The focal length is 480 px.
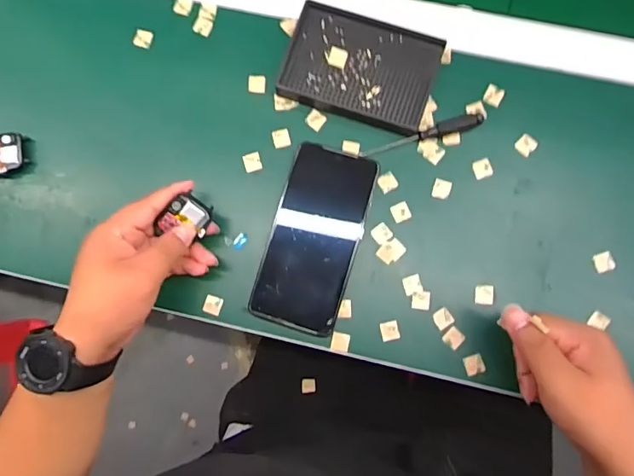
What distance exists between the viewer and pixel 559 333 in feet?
1.155

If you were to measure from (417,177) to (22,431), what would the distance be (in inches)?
15.01

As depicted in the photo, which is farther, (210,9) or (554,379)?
(210,9)

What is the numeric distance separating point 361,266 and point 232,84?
0.703ft

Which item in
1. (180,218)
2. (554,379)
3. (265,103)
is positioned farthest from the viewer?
(265,103)

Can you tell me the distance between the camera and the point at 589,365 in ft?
1.095

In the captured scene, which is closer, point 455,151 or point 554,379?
point 554,379

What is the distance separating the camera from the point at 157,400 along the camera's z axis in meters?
1.135

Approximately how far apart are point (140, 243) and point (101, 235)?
0.031 m

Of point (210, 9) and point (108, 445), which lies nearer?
point (210, 9)

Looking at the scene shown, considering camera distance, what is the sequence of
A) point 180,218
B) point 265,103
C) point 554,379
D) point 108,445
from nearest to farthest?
point 554,379 → point 180,218 → point 265,103 → point 108,445

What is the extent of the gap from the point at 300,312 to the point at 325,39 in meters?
0.252

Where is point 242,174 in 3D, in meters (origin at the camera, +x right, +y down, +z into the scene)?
(-0.071, -0.060, 0.450)

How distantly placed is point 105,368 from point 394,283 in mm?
253

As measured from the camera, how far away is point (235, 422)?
59.3 cm

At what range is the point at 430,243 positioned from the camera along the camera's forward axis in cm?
43.8

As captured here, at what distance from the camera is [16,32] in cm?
47.7

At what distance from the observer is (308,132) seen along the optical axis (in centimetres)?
44.9

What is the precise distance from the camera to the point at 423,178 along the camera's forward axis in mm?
439

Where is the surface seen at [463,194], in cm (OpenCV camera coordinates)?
(13.5, -4.0, 43.8)

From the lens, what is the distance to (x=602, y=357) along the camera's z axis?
0.335 m

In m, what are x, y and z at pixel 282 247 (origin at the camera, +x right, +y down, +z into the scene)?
(-0.031, 0.009, 0.423)

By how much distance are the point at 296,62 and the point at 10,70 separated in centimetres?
28.9
